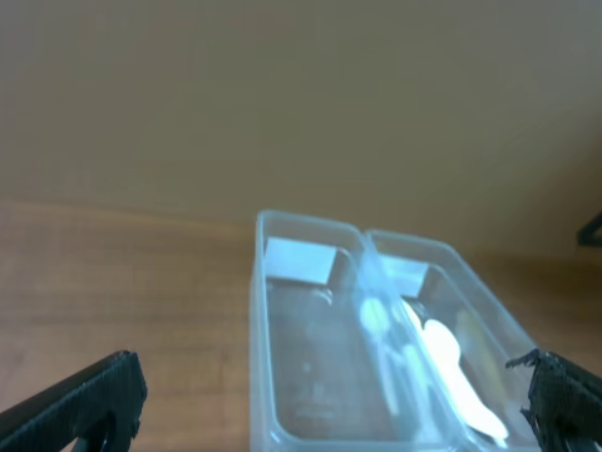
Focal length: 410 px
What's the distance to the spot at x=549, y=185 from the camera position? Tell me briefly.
It's about 30.2 in away.

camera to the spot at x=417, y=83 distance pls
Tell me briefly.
Looks like 24.0 in.

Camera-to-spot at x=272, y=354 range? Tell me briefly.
That's 16.7 in.

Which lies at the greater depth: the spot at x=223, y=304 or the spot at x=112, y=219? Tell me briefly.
The spot at x=112, y=219 sits farther back.

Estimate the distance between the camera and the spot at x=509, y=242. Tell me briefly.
Roughly 32.3 in from the viewpoint.

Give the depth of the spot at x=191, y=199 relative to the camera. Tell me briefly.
Close to 24.9 in.

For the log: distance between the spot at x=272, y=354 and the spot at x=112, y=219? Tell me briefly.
I'd say 12.7 in.

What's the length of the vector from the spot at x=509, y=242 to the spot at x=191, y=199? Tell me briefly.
Roughly 25.1 in.

